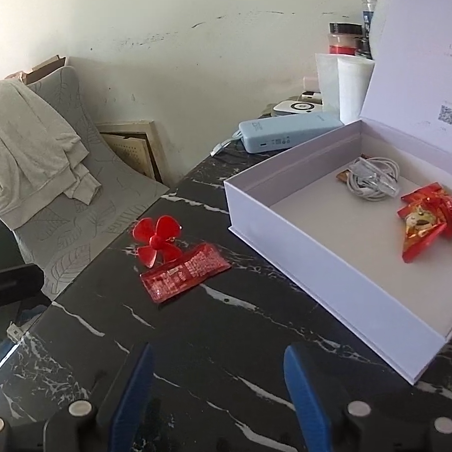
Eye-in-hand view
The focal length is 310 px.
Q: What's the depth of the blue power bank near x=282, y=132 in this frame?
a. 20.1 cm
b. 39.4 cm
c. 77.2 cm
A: b
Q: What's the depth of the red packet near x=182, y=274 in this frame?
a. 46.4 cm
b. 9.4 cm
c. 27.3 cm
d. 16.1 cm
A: c
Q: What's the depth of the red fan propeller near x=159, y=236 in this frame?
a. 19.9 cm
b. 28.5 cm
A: b
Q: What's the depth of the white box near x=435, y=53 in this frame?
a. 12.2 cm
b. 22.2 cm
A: b
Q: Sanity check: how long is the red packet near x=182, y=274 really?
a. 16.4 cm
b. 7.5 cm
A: b
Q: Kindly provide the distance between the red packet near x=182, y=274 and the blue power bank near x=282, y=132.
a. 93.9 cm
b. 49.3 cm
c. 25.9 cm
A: c
